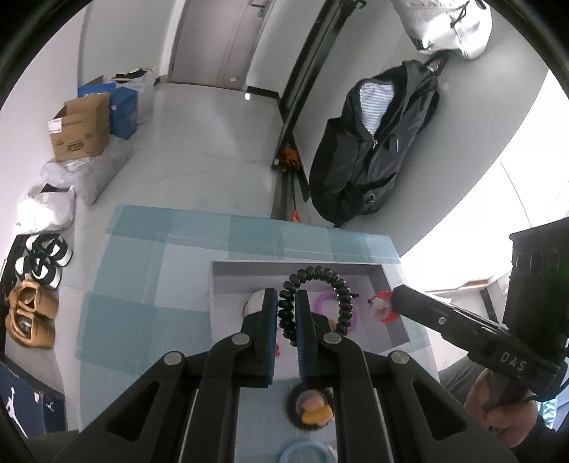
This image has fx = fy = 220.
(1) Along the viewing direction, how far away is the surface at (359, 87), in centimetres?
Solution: Looks like 31.2 cm.
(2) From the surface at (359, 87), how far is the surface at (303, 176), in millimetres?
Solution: Somewhere around 748 mm.
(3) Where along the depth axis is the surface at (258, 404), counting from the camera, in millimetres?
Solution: Around 157 mm.
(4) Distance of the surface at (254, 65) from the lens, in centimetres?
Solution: 163.3 cm, roughly.
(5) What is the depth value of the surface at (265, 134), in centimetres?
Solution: It's about 135.7 cm away.
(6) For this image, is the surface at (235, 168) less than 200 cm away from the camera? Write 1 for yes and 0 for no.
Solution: 1
